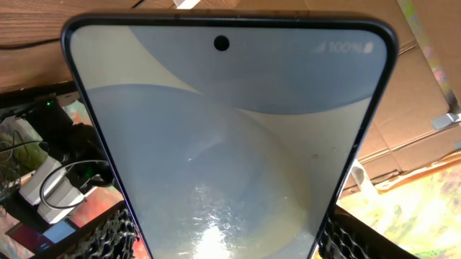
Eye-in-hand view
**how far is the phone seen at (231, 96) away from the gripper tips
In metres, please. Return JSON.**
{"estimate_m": 0.056}

